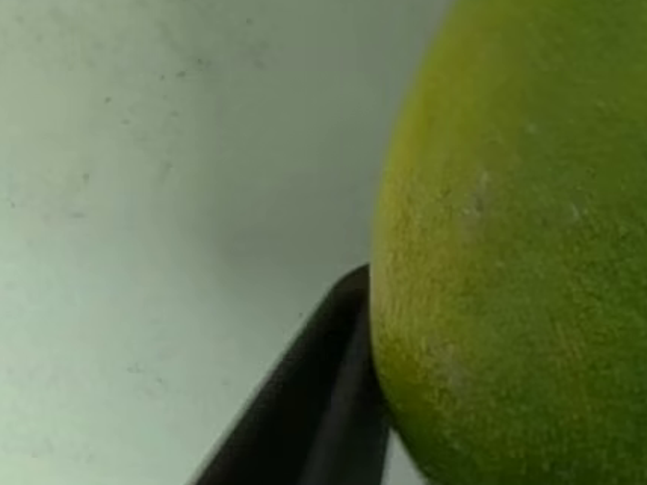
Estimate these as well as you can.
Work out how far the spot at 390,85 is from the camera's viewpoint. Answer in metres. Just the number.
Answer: 0.138
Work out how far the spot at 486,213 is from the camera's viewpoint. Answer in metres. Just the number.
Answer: 0.082
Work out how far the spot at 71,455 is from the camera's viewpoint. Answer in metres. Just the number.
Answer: 0.178
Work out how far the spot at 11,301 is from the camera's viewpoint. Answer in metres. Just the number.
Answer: 0.171
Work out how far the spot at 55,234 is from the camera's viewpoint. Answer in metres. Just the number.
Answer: 0.165
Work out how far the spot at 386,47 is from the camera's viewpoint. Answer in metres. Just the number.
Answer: 0.137
